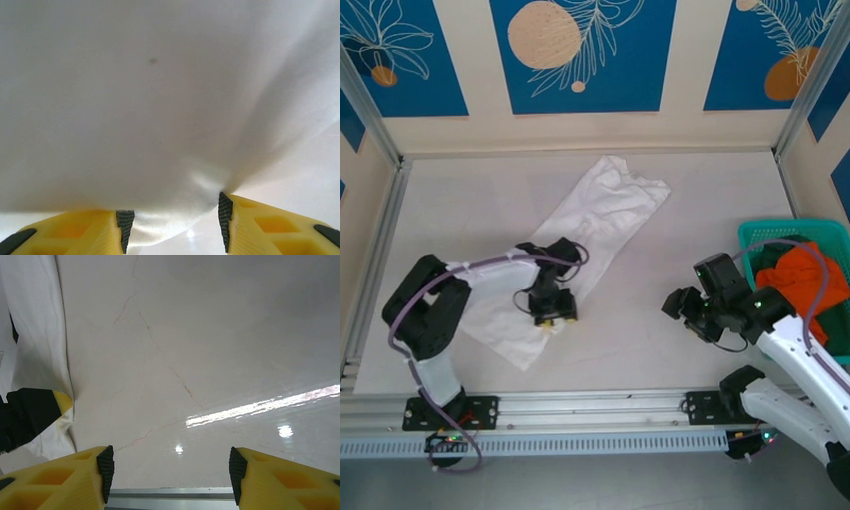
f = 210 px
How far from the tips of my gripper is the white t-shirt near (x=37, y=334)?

300 millimetres

